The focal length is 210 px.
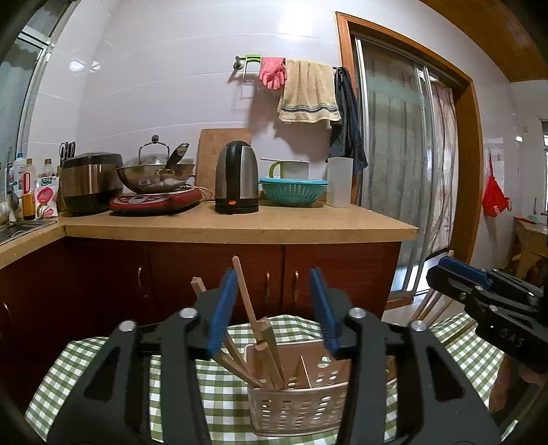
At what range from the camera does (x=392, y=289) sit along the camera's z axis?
148.5 centimetres

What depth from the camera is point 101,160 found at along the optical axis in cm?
57.6

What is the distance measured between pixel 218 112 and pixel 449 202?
2053 millimetres

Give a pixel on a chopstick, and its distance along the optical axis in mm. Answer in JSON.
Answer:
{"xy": [245, 294], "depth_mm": 193}

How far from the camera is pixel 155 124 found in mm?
912

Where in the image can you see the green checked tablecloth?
(68, 373)

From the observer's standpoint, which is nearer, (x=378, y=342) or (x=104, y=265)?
(x=378, y=342)

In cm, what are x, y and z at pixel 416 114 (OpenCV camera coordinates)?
(113.7, -84.4, 123.1)

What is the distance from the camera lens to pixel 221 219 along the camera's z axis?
0.56m

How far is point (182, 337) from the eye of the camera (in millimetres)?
63

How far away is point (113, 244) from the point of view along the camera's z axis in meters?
0.47

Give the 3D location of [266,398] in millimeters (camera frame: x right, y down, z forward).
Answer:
(-6, 158, 139)

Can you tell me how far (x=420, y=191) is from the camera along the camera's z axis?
1.34 m

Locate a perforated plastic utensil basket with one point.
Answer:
(298, 407)

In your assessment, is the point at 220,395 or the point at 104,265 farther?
the point at 104,265

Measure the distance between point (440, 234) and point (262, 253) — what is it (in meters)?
1.95

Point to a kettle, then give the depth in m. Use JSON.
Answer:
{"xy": [236, 178], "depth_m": 0.619}

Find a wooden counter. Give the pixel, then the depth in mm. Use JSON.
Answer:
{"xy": [240, 226], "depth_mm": 508}

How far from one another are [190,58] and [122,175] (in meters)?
0.79

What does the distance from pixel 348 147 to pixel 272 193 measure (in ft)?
1.52

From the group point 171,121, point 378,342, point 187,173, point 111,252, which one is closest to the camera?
point 378,342

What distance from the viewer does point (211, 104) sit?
927 millimetres
